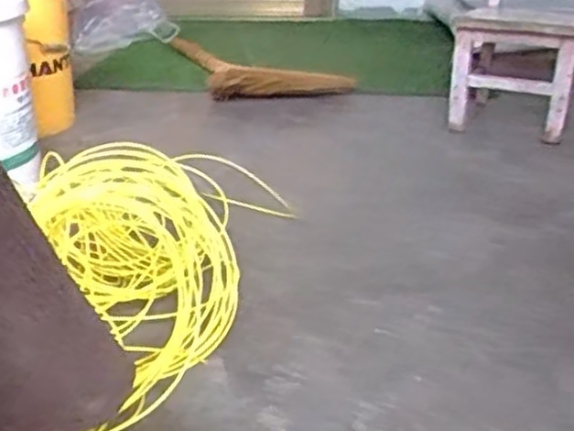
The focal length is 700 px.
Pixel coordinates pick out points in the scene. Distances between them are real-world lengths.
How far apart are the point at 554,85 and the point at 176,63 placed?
1.185 m

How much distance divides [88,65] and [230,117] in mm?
941

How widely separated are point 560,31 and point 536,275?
743mm

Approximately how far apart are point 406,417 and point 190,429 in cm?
22.6

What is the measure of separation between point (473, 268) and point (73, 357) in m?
0.735

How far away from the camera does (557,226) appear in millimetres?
1190

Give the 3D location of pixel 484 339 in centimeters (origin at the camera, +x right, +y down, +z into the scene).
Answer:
(24.7, 15.5, 87.2)

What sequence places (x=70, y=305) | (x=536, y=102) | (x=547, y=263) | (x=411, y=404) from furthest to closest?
(x=536, y=102), (x=547, y=263), (x=411, y=404), (x=70, y=305)

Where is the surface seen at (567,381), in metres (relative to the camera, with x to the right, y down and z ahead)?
(0.321, 0.190, 0.796)

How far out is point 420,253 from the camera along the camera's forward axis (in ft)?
3.634

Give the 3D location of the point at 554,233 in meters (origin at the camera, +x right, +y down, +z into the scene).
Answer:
(0.445, 0.030, 1.164)

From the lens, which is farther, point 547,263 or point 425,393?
point 547,263

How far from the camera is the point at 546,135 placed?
1514 millimetres

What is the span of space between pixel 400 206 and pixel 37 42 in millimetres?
806

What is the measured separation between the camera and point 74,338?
452 millimetres

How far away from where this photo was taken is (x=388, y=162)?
1.489m

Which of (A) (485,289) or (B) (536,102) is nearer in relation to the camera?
(A) (485,289)

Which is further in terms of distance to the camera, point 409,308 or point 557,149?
point 557,149

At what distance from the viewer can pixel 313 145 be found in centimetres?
154.3

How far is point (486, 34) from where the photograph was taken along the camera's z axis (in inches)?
62.44

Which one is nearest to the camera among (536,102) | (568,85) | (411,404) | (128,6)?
(411,404)

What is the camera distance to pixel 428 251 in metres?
1.114

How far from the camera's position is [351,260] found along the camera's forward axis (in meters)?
1.069
